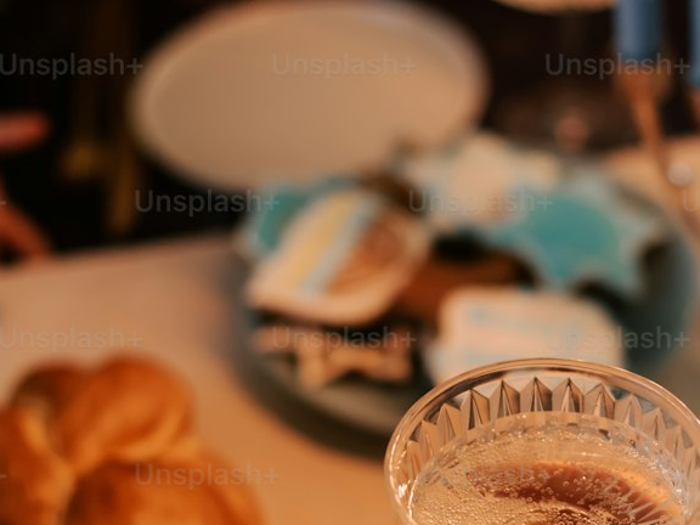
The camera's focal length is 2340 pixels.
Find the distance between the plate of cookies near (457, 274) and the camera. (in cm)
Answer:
Maybe 96.3 cm.
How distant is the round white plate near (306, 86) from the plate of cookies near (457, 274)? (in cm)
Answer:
approx 24.1 cm
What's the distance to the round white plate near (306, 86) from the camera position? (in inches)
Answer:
I'd say 45.9 in.
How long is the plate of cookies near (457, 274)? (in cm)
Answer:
around 18.3 cm
